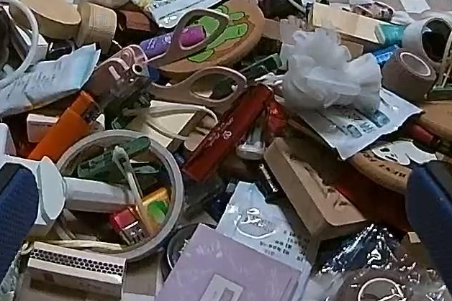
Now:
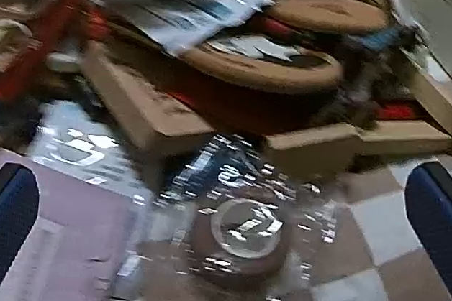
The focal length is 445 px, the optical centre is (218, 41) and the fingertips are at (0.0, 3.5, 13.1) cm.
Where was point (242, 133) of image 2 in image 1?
[388, 226]
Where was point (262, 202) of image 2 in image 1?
[395, 282]
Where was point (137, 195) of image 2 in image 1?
[301, 267]
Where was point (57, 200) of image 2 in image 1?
[239, 266]
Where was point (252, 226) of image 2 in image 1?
[387, 300]
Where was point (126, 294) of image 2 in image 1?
out of view
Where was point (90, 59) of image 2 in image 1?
[273, 153]
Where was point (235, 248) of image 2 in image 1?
out of view
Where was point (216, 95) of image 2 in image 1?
[370, 192]
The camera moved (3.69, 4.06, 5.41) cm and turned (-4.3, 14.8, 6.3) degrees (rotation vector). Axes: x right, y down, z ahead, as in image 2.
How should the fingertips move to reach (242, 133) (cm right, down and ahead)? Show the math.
Match in image 1: (388, 226)
Lens distortion: too large to triangulate
Depth by eye: about 22.1 cm
Right of the camera = (x - centre x) * depth / focal length = (242 - 218) * 22.1 / 445 = 1.2 cm
Down from the camera = (y - centre y) * depth / focal length = (133 - 41) * 22.1 / 445 = 4.6 cm
Offset = (right, down, depth) - fingertips = (1.2, 4.6, 22.1) - (0.0, 3.5, 13.1) = (1.2, 1.1, 9.0) cm
If I closed now, would that point be between the fingertips? no
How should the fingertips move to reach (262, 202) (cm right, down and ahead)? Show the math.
Match in image 1: (395, 282)
Lens distortion: too large to triangulate
Depth by eye: about 20.5 cm
Right of the camera: about 2.1 cm
Down from the camera: about 7.8 cm
Offset = (right, down, depth) - fingertips = (2.1, 7.8, 20.5) - (0.0, 3.5, 13.1) = (2.1, 4.3, 7.4) cm
If I closed now, would that point be between the fingertips? no
